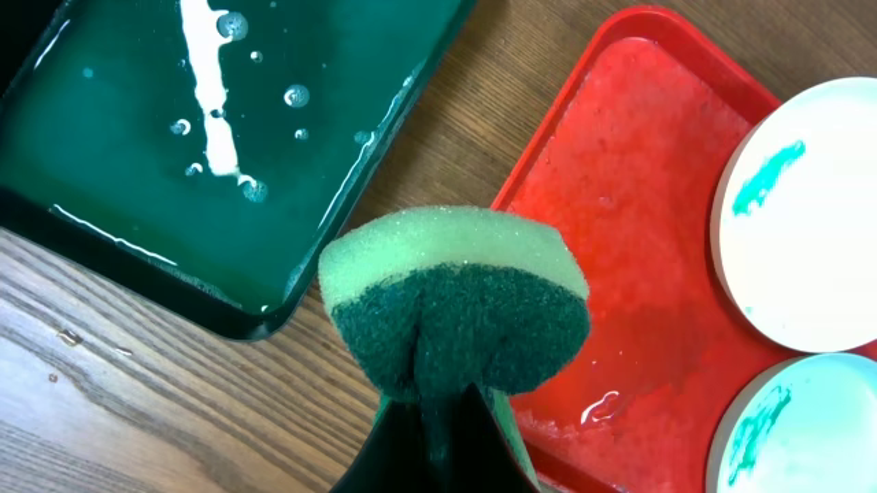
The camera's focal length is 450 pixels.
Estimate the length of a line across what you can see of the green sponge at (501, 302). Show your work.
Real size ≈ 4.5 cm
Edges: (373, 381), (573, 259)
Apparent size = √((573 − 373)² + (381 − 259)²) = 234 px
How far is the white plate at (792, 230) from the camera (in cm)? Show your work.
Real size ≈ 16.9 cm
Edges: (794, 99), (794, 348)
Apparent size = 348 − 99 = 249 px
Depth = focal length × real size ÷ apparent size = 450 × 16.9 ÷ 249 = 30.5 cm
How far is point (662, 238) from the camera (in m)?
0.301
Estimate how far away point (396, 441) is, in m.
0.068
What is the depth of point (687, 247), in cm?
30.5
